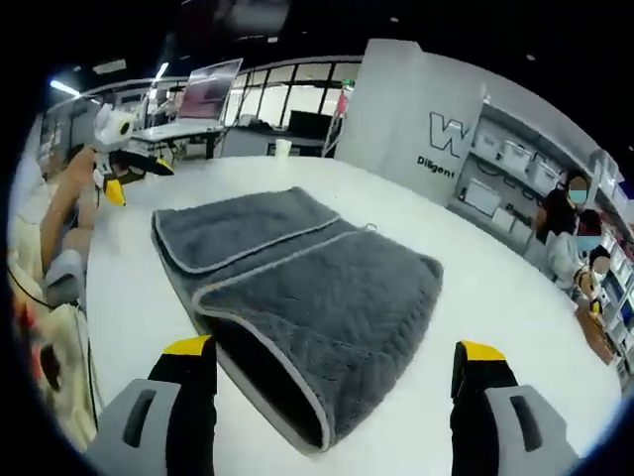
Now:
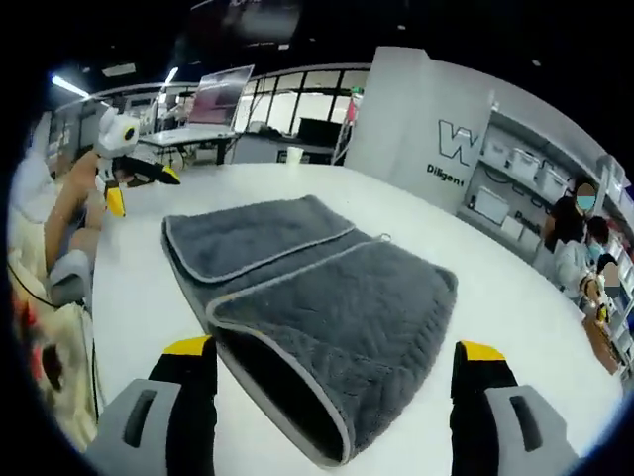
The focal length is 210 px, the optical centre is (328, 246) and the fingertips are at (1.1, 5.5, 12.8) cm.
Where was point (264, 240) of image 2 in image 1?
[250, 231]
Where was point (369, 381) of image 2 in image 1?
[347, 366]
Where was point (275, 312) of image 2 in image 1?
[259, 301]
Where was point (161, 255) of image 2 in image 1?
[151, 248]
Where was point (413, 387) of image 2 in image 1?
[394, 373]
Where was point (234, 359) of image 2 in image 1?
[218, 346]
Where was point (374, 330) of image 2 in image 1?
[358, 320]
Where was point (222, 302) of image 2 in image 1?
[207, 291]
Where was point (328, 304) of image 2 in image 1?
[312, 296]
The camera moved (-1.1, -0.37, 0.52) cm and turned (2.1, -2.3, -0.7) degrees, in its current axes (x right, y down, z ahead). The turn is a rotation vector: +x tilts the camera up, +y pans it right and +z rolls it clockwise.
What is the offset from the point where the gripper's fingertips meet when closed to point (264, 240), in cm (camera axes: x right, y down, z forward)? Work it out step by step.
Same point in image 1: (250, 231)
Lens distortion: small
With the camera's turn undone = (250, 231) rotated by (-2.1, 2.3, 0.7) degrees = (260, 238)
Shift in x = 260 - 264 = -4 px, too small to triangulate
Depth ≈ 29.3 cm
Right of the camera ≈ -9.2 cm
Down from the camera ≈ -0.9 cm
Offset = (right, down, depth) - fingertips = (-9.2, -0.9, 29.3) - (1.1, 5.5, 12.8) = (-10.3, -6.4, 16.5) cm
Would closing now pinch that exact spot? no
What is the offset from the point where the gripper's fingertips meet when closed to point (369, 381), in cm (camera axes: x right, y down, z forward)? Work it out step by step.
Same point in image 1: (347, 366)
Lens distortion: too large to triangulate
Depth ≈ 15.0 cm
Right of the camera ≈ 3.4 cm
Down from the camera ≈ 11.4 cm
Offset = (right, down, depth) - fingertips = (3.4, 11.4, 15.0) - (1.1, 5.5, 12.8) = (2.3, 5.9, 2.2) cm
Would closing now pinch that exact spot? no
